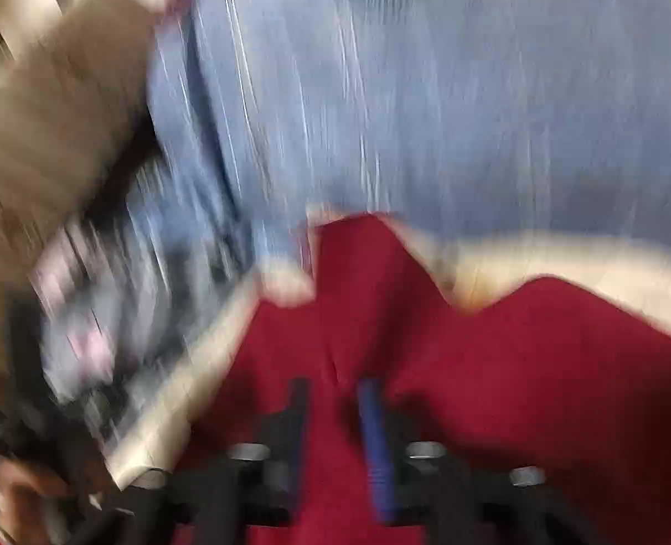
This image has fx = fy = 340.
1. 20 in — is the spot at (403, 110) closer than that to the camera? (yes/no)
yes
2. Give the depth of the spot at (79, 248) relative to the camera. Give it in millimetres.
443 mm.
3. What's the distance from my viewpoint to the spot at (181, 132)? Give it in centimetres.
Roughly 46.0 cm.
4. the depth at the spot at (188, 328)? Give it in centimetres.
Its depth is about 42.5 cm.
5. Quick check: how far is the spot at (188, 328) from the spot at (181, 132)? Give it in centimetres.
I'd say 29.8 cm.
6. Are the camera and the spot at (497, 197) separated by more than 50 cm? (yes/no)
no
